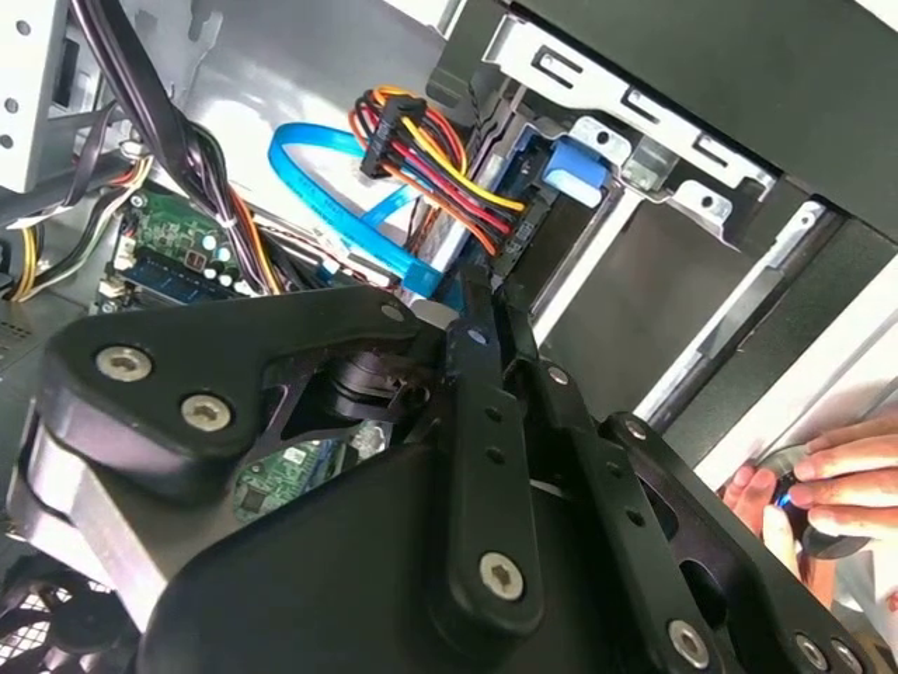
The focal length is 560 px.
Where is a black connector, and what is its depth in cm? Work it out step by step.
Position in the image: (400, 106)
Opposite edges: (371, 177), (411, 97)
Size in pixels = √((411 - 371)² + (177 - 97)²) = 89 px
Real size ≈ 2.5 cm
Distance = focal length · real size / size in pixels = 560 · 2.5 / 89 = 15.7 cm
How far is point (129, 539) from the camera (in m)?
0.06
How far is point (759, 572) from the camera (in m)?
0.09
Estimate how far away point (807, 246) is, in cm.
15.0
